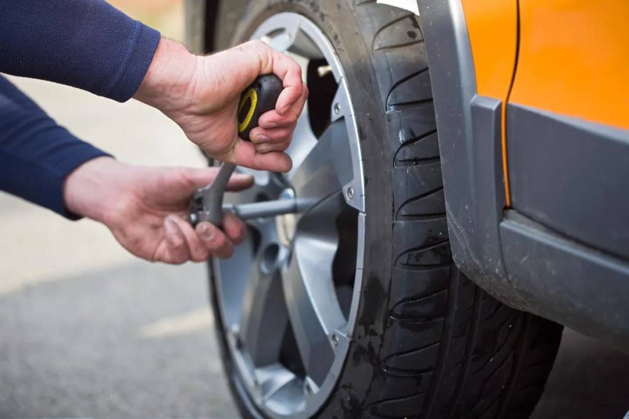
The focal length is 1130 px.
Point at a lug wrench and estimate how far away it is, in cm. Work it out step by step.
Pixel: (215, 189)
Endpoints: (219, 226), (269, 74)
Size in the image = √((269 − 219)² + (226 − 74)²) = 160 px
True size ≈ 15.9 cm
Distance = focal length × true size / size in the image = 1130 × 15.9 / 160 = 112.3 cm
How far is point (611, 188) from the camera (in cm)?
77.6
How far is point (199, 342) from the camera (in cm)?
154.5
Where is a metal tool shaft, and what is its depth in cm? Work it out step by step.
Pixel: (262, 208)
Endpoints: (223, 210), (296, 207)
Size in the image = √((296 − 223)² + (210 − 207)²) = 73 px
True size ≈ 7.3 cm
Distance = focal length × true size / size in the image = 1130 × 7.3 / 73 = 113.0 cm
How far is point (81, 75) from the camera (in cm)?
93.1
